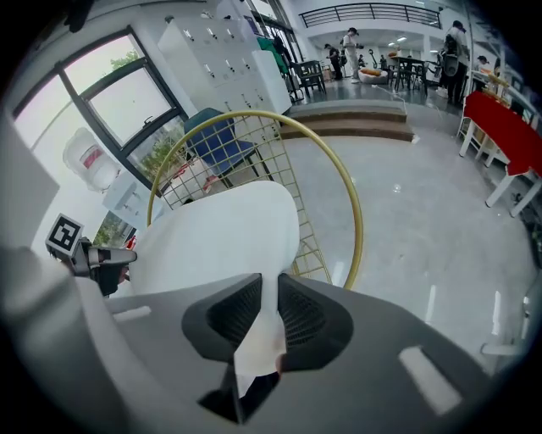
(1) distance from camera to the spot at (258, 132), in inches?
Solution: 56.8 in
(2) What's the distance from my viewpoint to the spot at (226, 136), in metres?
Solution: 0.979 m
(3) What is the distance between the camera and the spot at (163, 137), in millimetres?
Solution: 1160 mm
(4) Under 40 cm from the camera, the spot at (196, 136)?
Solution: No
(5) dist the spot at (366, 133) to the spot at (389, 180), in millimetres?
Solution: 763 mm
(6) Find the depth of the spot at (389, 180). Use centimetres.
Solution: 75.0 cm
